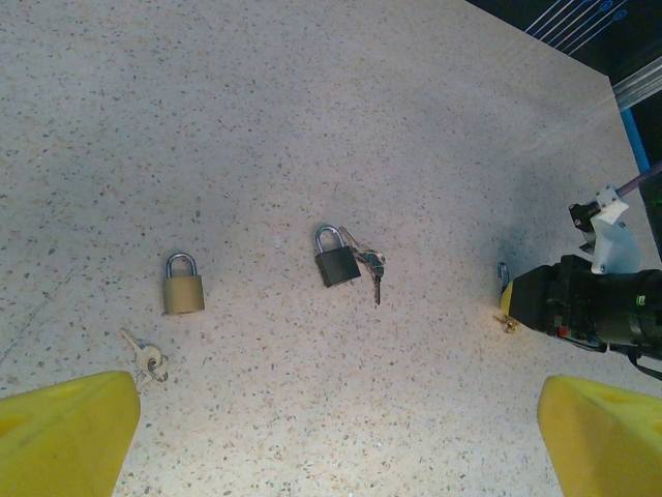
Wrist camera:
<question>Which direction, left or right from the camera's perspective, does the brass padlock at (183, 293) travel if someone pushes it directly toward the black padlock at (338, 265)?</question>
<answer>right</answer>
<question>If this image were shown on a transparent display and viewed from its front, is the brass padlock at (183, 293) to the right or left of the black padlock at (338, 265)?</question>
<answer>left</answer>
